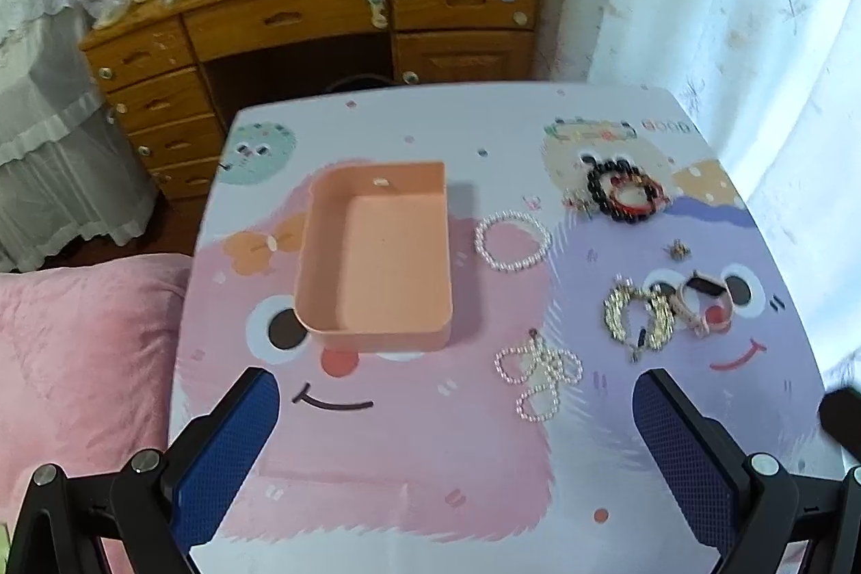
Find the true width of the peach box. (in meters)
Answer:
0.138 m or so.
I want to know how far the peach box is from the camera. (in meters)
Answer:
Roughly 0.379 m.
